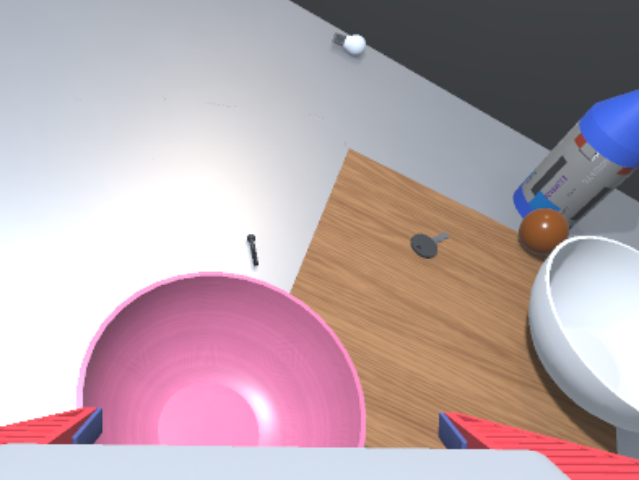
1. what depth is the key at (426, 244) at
51.0 cm
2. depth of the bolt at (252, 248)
43.5 cm
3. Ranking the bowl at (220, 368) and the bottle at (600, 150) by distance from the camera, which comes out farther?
the bottle
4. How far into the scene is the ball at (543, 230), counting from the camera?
53.0 cm
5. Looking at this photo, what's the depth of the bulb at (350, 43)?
64.9 cm
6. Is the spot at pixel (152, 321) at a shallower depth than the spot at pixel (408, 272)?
yes
